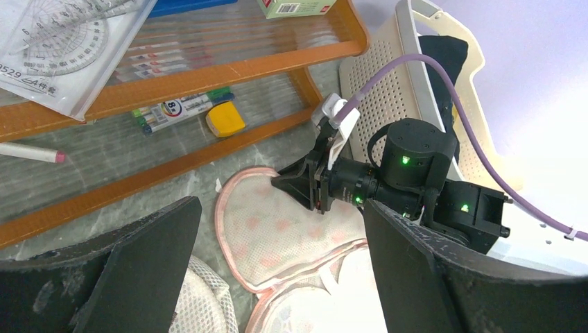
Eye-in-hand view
Please tell me the depth of the wooden rack at (27, 119) as seen from the camera. Measure in centimetres. Number only. -> 19.0
left or right of the jaws: the wooden rack at (27, 119) -> left
